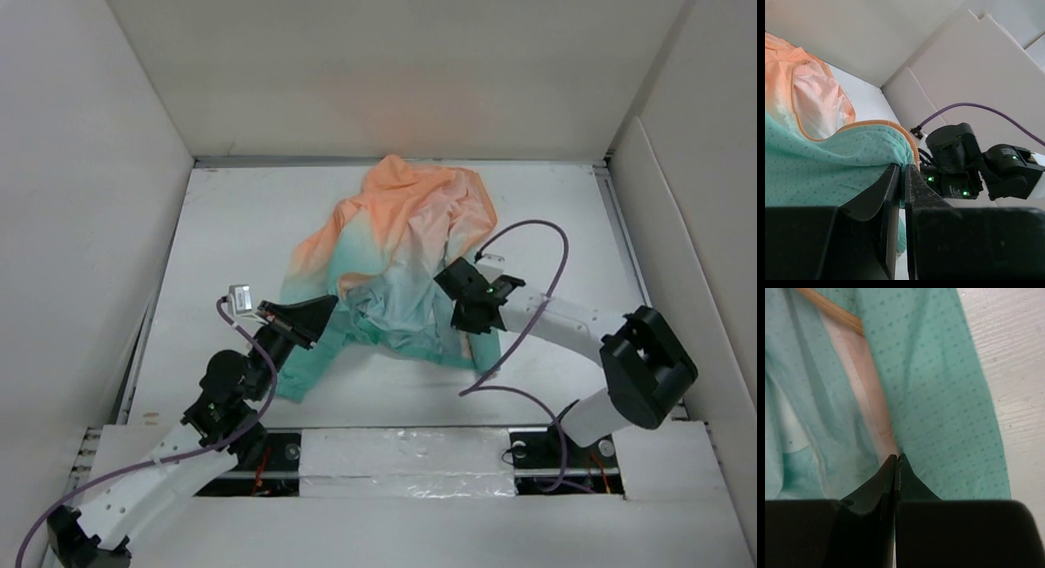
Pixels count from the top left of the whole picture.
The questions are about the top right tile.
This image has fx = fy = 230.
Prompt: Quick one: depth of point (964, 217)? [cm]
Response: approximately 3.3 centimetres

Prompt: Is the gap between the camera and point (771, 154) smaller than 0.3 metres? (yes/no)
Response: yes

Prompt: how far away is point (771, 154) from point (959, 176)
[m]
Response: approximately 0.252 metres

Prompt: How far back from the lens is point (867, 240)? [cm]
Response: approximately 5.1 centimetres

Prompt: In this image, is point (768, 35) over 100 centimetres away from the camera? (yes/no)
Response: no

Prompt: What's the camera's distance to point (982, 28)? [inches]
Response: approximately 33.4 inches

